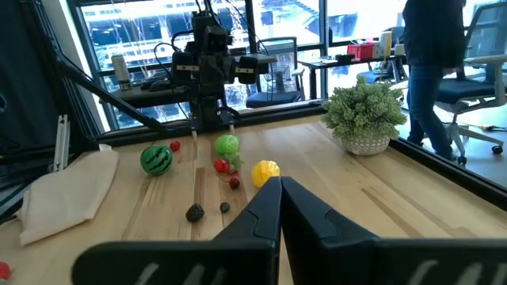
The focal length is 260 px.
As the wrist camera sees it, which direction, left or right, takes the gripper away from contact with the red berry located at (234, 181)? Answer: right
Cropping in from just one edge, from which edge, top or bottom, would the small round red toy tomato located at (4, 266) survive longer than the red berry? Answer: top
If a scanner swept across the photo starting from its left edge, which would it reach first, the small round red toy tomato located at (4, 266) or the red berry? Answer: the small round red toy tomato
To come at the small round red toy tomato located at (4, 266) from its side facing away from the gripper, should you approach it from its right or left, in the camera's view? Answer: left
